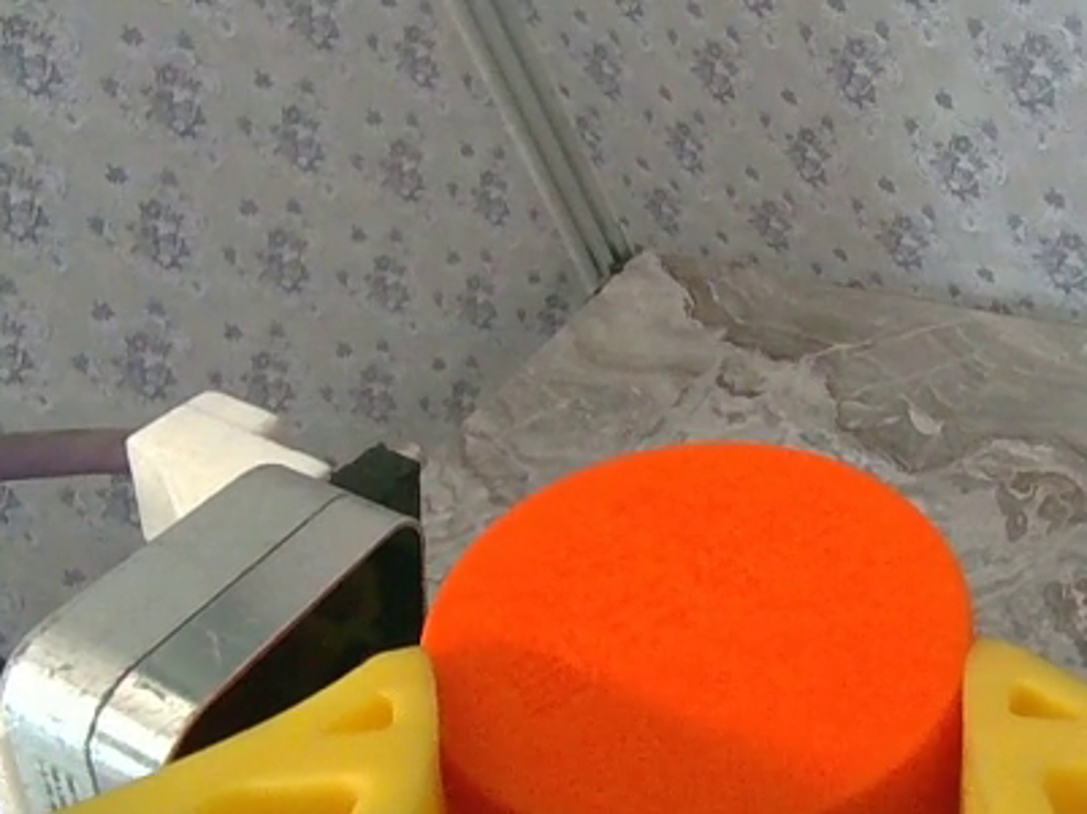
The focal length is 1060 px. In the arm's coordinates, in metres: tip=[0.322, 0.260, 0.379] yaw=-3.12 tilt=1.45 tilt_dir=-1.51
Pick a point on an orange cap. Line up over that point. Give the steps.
Orange cap: at (700, 647)
Going straight down, the gripper lands at: (696, 722)
Error right in the picture ≈ 0.004 m
Error up in the picture ≈ 0.000 m
Picture right, in the arm's axes = (cos(yaw), sin(yaw)) = (cos(-3.12), sin(-3.12)) = (-1.000, -0.022)
Picture up, in the arm's axes = (-sin(yaw), cos(yaw)) = (0.022, -1.000)
Move = error right · picture right + error up · picture up = 0.004 · (-1.000, -0.022) + 0.000 · (0.022, -1.000) = (-0.004, 0.000) m
Goal = tip + move = (0.322, 0.260) + (-0.004, 0.000) = (0.318, 0.260) m
Distance to move = √((-0.004)² + 0.000²) = 0.004 m
Lined up to begin with (within 0.02 m)? 0.004 < 0.02, so yes
